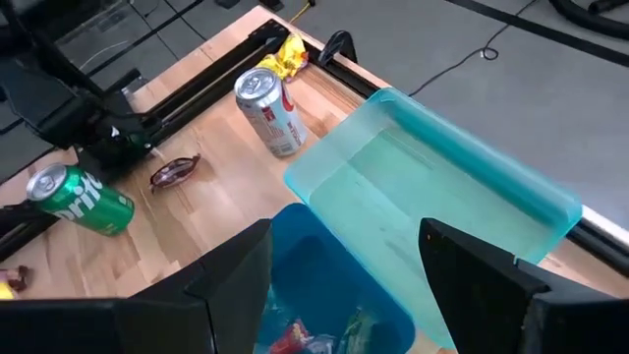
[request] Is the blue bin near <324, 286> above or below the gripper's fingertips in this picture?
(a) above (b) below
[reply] b
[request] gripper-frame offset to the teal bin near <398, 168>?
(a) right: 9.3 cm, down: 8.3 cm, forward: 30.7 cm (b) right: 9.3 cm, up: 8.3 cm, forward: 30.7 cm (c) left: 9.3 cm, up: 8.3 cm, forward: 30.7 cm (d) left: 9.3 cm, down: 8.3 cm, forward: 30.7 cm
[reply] a
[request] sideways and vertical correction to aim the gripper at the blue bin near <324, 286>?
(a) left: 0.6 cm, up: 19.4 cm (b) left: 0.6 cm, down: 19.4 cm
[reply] b
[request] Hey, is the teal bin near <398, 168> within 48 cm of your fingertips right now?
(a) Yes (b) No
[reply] a
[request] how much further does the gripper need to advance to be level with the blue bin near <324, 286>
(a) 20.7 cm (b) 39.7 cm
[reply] a
